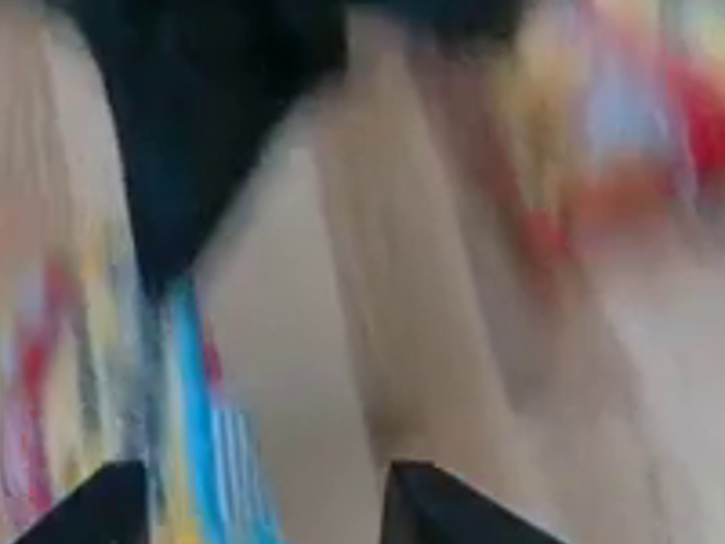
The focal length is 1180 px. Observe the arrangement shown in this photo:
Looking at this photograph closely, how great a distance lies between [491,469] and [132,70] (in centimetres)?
16.0

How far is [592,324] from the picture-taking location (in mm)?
385

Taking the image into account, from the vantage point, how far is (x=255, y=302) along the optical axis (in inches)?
15.77

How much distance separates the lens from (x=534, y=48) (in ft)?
1.323

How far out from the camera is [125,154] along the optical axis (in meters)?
0.300

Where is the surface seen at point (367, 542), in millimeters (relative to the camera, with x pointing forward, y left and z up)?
(344, -1, -79)

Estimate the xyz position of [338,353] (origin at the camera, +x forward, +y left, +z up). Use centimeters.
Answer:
(38.6, 0.9, -2.7)

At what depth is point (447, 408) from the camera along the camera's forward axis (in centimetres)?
37.0

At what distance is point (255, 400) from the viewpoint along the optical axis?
0.376 metres

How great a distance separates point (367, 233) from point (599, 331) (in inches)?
3.33

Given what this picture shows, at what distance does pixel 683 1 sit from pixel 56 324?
0.236 metres

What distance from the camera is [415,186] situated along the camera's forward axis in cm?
42.6

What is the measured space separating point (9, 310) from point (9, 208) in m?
0.048

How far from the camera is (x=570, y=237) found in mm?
407

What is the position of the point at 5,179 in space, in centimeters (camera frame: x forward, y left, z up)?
(44.2, 13.9, 3.6)

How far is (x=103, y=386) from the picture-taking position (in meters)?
0.366

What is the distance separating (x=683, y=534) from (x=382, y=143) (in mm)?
176

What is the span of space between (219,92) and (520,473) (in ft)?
0.484
